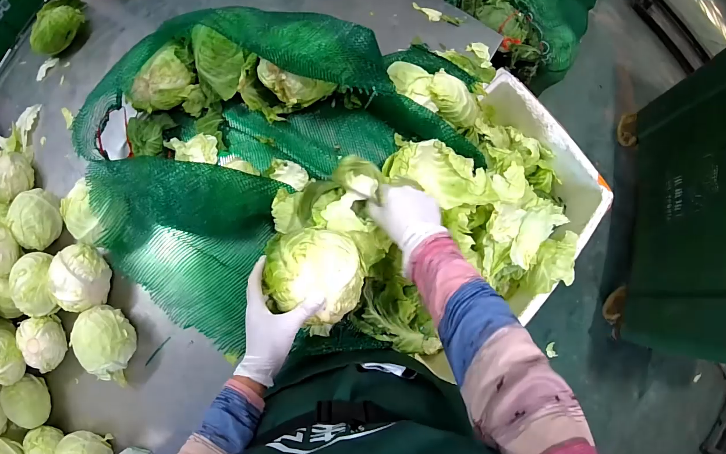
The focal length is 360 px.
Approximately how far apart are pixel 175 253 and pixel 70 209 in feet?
0.730

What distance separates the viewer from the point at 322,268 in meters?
0.443

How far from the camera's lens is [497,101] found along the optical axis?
86.7cm

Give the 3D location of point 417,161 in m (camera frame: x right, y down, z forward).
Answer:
(0.092, -0.110, 0.591)

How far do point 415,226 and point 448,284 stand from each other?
99 millimetres

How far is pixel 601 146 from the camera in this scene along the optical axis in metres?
1.554

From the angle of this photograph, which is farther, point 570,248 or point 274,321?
point 570,248

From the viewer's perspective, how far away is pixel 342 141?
61.4cm

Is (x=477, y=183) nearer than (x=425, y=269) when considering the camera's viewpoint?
No

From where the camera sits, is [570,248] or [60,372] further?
[570,248]

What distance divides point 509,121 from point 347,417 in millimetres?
852

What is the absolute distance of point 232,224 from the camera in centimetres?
53.3

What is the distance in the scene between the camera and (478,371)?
33.1 centimetres

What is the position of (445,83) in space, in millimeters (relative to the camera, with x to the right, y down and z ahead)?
(149, -251, 582)

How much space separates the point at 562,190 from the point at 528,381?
789 millimetres

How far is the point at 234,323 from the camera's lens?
48.8 cm

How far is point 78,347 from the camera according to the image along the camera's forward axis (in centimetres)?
41.8

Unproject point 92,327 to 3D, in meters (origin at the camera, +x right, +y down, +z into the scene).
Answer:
(-0.431, 0.161, 0.436)

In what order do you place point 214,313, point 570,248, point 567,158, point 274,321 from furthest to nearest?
1. point 567,158
2. point 570,248
3. point 214,313
4. point 274,321

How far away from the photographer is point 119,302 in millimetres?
548

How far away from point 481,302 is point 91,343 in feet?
1.844

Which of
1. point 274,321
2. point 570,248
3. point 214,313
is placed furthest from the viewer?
point 570,248

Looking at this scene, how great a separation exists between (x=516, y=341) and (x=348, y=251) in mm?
247
